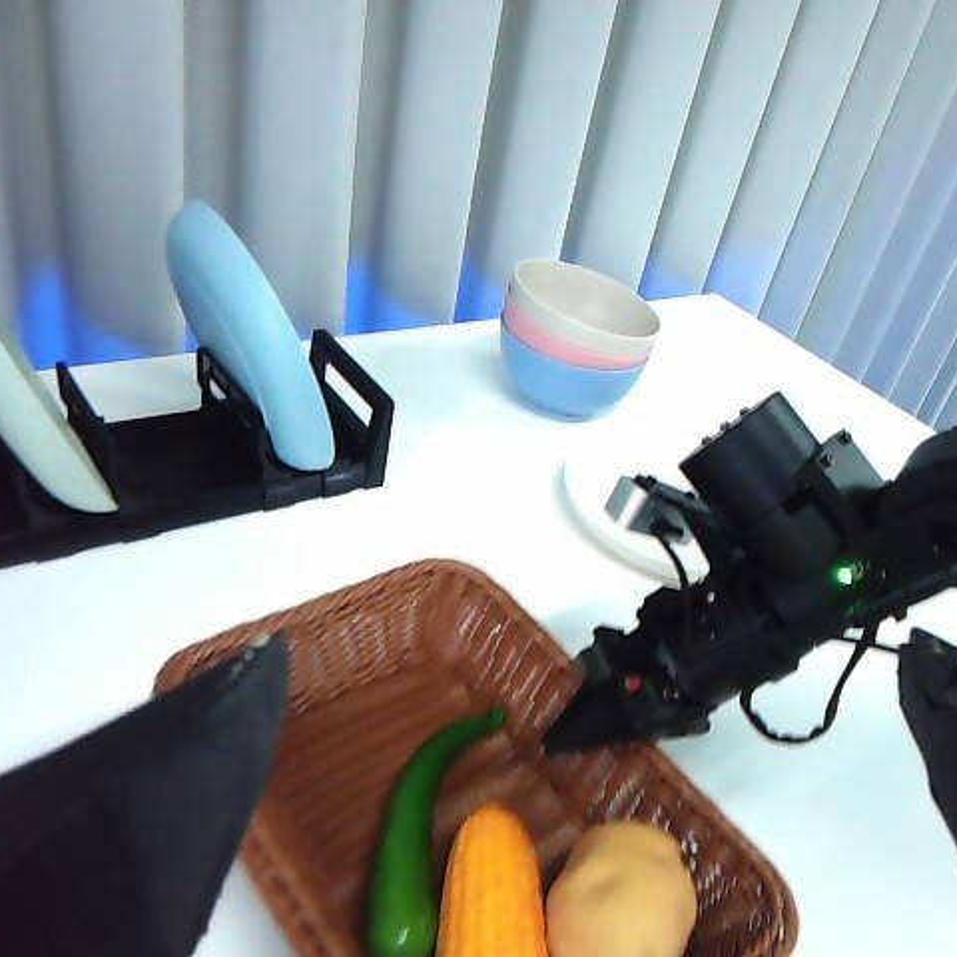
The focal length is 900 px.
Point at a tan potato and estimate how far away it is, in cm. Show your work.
Location: (625, 898)
Opposite edges: (551, 889), (694, 889)
Size in the image = 694 - 551 = 143 px
Physical size ~ 6.5 cm
Distance = focal length * physical size / size in the image = 900 * 6.5 / 143 = 40.9 cm
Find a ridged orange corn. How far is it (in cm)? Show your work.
Location: (491, 906)
Opposite edges: (445, 880), (539, 880)
Size in the image = 539 - 445 = 94 px
Physical size ~ 4.2 cm
Distance = focal length * physical size / size in the image = 900 * 4.2 / 94 = 40.2 cm
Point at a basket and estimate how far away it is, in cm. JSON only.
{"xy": [419, 646], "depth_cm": 56.2}
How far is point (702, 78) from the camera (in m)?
1.056
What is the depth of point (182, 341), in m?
0.797
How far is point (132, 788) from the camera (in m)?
0.092
